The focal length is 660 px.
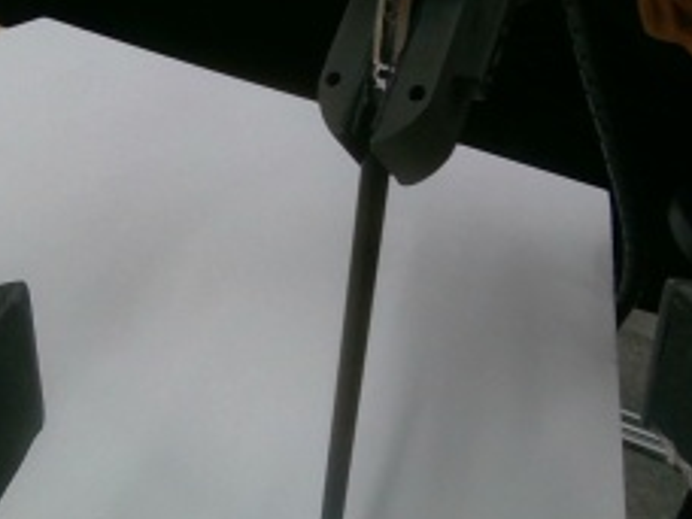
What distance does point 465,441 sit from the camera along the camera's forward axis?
269 mm

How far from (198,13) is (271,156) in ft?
2.45

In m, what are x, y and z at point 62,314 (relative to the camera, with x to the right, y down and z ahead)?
(-0.121, 0.023, 0.270)

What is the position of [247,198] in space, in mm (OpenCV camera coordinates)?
(-59, -36, 385)

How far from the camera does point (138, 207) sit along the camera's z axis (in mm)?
350

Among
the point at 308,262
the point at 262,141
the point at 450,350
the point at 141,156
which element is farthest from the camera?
the point at 262,141

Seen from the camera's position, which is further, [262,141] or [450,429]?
[262,141]

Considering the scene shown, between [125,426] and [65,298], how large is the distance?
3.01 inches

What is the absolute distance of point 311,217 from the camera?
38.5 cm

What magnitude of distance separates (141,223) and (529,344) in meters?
0.21

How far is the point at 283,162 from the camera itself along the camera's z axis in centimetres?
43.4

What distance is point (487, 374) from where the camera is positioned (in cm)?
30.7

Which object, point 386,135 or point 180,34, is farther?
point 180,34

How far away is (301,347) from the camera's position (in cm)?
29.1

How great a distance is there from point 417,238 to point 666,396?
12.05 inches

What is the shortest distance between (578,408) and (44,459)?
22.4 centimetres

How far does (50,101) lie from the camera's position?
429 millimetres

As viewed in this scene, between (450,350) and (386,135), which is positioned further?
(450,350)

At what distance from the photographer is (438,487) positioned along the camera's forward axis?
0.813 feet

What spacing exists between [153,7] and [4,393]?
3.789ft

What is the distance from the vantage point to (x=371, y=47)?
0.409ft

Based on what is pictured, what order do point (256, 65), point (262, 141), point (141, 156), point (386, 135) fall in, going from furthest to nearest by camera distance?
point (256, 65)
point (262, 141)
point (141, 156)
point (386, 135)

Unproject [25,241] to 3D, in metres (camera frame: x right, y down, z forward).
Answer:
(-0.155, -0.009, 0.303)
